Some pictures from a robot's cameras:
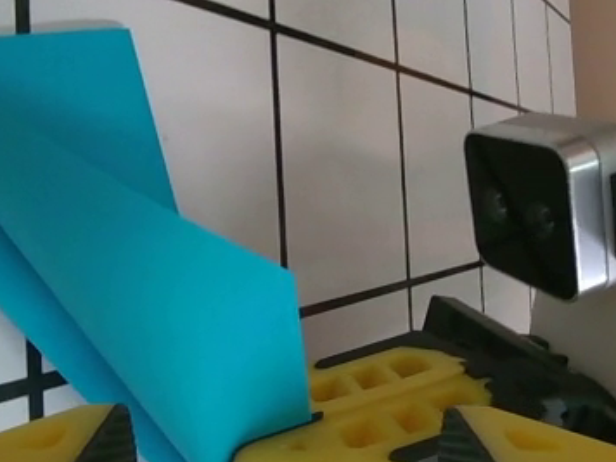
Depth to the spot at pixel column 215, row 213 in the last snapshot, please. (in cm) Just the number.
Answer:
20.6
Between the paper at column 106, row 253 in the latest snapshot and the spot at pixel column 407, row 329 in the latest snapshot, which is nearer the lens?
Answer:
paper at column 106, row 253 in the latest snapshot
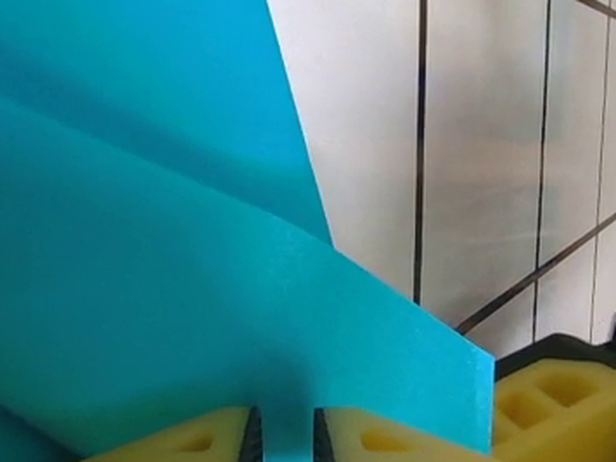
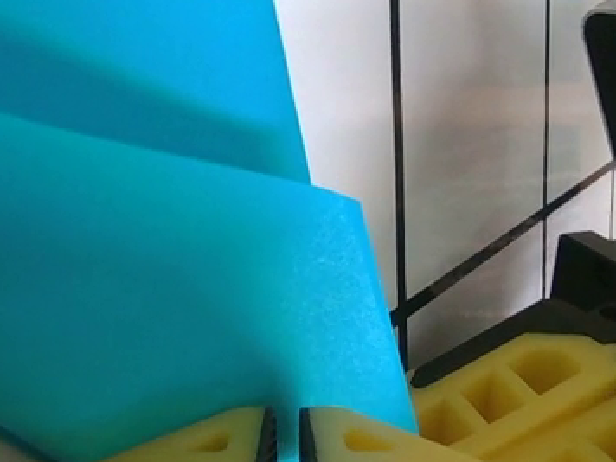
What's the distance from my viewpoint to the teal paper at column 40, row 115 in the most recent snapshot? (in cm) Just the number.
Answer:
7.0
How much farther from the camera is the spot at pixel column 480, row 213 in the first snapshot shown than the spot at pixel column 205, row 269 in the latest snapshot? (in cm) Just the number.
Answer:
11.4
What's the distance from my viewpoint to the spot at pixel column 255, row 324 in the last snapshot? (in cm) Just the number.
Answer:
8.7
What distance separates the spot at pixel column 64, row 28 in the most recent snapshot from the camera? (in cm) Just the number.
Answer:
7.0
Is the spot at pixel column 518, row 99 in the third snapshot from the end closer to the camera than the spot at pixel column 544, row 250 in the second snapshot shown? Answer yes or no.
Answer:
no
